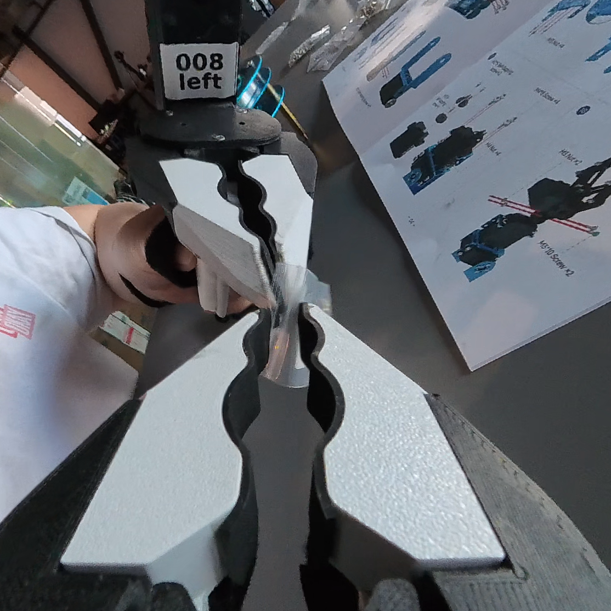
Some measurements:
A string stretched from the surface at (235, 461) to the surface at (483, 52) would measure 31.3 cm.
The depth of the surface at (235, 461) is 7.7 cm.
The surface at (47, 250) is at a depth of 37.4 cm.
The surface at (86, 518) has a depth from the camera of 6.5 cm.
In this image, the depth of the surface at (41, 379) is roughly 27.9 cm.
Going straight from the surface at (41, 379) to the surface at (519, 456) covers 27.9 cm.
